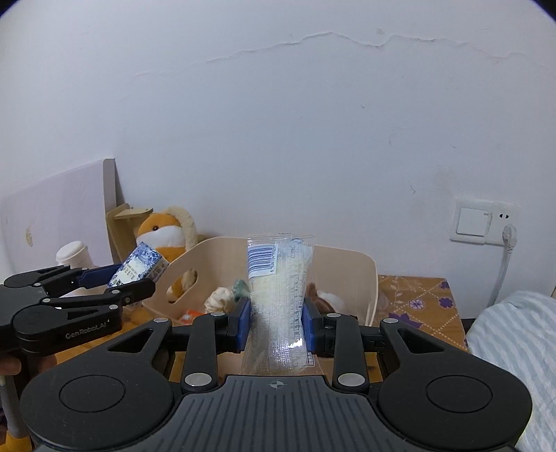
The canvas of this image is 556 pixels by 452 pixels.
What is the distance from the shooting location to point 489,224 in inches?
15.16

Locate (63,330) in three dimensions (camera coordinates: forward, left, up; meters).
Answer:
(0.118, 0.139, -0.056)

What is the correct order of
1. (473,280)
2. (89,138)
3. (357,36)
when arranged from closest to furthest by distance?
(357,36), (473,280), (89,138)

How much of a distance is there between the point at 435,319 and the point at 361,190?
10.55 inches

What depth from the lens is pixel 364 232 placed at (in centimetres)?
48.4

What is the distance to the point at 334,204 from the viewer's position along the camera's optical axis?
47.6 centimetres

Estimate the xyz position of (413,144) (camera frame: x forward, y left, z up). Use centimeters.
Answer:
(38.1, -23.3, 17.2)

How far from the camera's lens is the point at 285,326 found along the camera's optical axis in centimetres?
12.8

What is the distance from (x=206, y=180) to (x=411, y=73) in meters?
0.454

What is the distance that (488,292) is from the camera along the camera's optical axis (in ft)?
1.470

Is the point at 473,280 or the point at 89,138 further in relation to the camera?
the point at 89,138

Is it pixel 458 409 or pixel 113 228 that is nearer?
pixel 458 409

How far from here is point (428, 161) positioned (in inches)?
15.16

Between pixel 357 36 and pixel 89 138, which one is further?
pixel 89 138

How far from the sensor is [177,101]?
1.501 ft

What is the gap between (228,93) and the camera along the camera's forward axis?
42.7 cm

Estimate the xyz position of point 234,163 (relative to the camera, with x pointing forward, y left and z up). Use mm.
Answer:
(494, 87, 159)

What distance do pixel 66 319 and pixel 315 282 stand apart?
1.182 feet

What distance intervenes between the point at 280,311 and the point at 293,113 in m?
0.391

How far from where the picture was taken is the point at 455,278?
1.516ft

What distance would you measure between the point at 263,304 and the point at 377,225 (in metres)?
0.393

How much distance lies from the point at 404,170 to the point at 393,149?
0.139ft

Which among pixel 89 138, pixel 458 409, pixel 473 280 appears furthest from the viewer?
pixel 89 138
